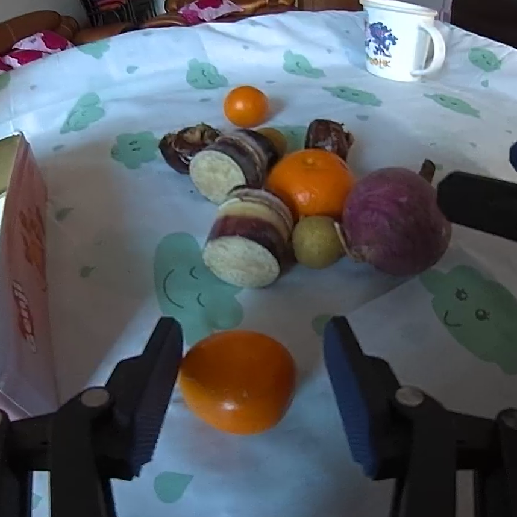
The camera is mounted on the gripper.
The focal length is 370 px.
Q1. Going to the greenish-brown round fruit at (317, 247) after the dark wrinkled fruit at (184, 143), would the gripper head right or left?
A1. Right.

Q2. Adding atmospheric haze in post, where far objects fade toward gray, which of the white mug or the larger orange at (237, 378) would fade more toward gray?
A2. The white mug.

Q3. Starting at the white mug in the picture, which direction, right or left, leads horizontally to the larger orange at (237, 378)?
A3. Left.

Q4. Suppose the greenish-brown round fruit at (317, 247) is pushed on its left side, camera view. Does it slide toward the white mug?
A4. Yes.

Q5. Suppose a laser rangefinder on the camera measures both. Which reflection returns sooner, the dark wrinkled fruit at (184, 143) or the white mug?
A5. The dark wrinkled fruit.

